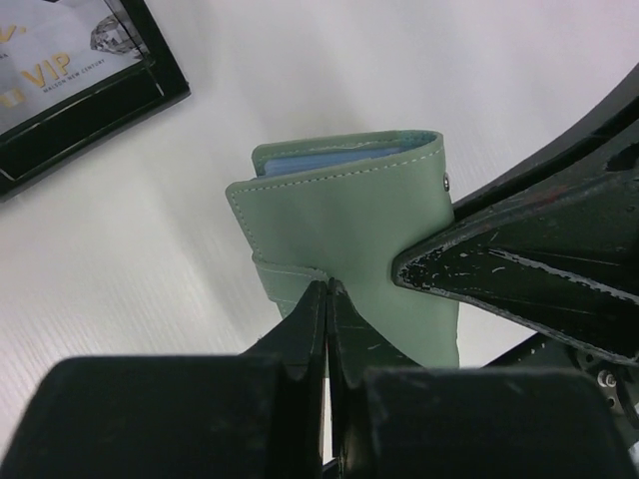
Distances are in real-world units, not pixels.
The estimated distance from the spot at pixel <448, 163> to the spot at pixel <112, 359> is twenty-nine centimetres.
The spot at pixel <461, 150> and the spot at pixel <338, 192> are nineteen centimetres apart.
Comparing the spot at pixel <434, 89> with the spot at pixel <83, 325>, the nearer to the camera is the spot at pixel <83, 325>.
